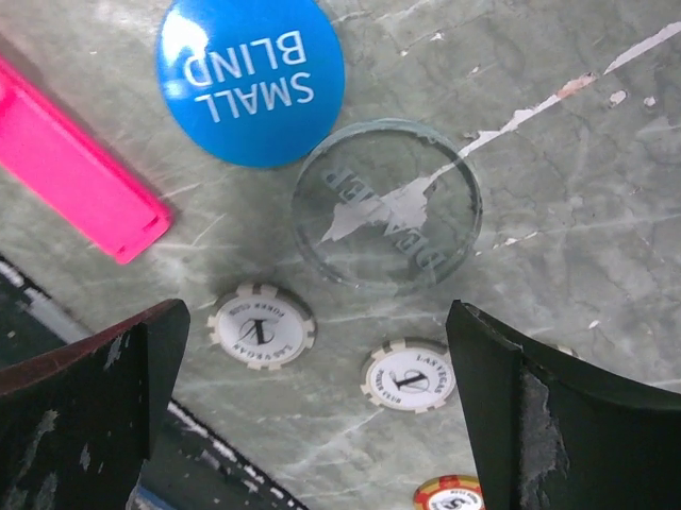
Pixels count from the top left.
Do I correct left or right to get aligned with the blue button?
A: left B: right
A
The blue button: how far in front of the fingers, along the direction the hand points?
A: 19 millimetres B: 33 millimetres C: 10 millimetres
B
